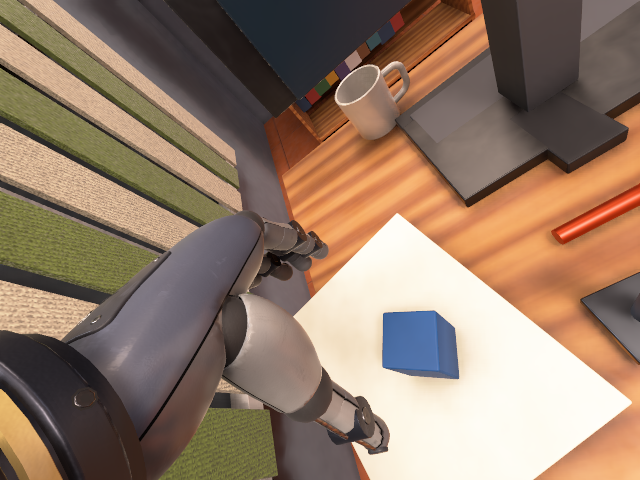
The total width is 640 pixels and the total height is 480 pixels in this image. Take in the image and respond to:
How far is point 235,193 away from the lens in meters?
1.219

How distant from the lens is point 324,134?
1.806m

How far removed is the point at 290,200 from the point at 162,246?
0.375 m

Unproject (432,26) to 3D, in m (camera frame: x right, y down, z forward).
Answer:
(0.617, -1.172, 1.654)

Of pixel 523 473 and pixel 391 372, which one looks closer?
pixel 523 473

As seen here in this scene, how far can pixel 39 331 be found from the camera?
1.479 ft

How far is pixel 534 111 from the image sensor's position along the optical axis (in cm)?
36.6

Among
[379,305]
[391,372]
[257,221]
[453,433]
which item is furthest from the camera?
[379,305]

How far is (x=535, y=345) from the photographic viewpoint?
269 millimetres

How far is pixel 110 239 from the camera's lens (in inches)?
25.03

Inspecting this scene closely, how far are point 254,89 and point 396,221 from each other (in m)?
0.239

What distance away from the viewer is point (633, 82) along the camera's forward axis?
31.7cm

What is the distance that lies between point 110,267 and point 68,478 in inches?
26.31

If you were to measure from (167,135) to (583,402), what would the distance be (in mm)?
1199

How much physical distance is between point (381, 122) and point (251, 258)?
0.453 metres

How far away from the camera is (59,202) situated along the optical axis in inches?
23.48

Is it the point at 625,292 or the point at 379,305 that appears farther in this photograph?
the point at 379,305

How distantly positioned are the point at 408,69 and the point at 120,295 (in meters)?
1.893

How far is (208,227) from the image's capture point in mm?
121

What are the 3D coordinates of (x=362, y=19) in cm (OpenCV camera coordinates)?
(3.6, -18.9, 25.8)

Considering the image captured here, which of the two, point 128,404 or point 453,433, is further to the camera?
point 453,433

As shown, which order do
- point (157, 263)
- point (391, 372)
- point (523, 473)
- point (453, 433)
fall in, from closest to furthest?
point (157, 263) → point (523, 473) → point (453, 433) → point (391, 372)

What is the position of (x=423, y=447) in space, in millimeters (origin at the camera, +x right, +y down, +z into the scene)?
(98, 196, 285)
